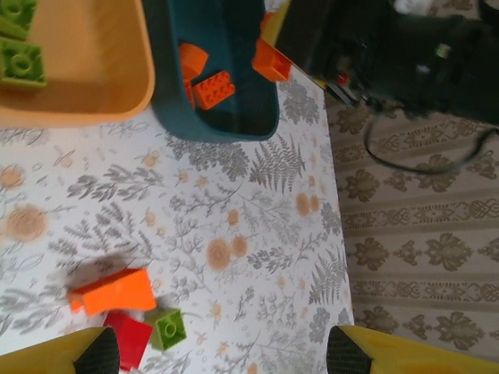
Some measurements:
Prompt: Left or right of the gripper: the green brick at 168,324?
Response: Left!

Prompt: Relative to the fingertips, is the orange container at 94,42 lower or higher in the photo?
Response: In the photo, the orange container at 94,42 appears higher than the fingertips.

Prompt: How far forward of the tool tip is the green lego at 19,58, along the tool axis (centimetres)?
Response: Close to 22 centimeters.

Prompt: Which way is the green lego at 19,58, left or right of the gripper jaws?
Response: Left, that's it.

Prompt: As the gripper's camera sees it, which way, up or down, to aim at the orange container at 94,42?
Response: Up, in the camera frame.

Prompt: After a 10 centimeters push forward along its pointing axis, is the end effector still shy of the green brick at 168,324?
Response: yep

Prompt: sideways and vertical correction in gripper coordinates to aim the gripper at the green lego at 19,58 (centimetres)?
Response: It's 15 centimeters left and 6 centimeters up.

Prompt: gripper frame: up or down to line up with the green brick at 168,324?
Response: Move down.

